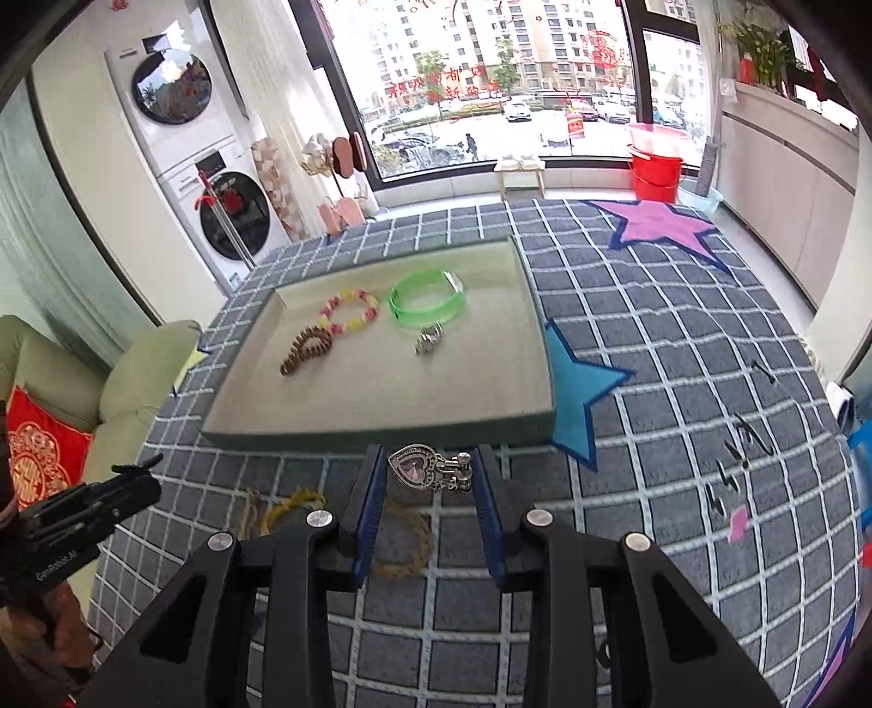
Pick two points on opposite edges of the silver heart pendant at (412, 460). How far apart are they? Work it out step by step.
Physical span ≈ 1.7 cm
Edges: (409, 487), (414, 444)
Span in the image = sqrt((414 - 409)^2 + (487 - 444)^2) = 43 px
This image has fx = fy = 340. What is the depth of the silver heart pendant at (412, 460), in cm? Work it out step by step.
Distance from the camera = focal length * physical span / span in the image = 340 * 1.7 / 43 = 13.4 cm
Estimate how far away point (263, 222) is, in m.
1.576
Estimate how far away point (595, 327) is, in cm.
25.4
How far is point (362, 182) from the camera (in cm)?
178.2
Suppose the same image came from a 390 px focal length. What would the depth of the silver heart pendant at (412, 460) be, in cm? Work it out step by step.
Distance from the camera = focal length * physical span / span in the image = 390 * 1.7 / 43 = 15.4 cm
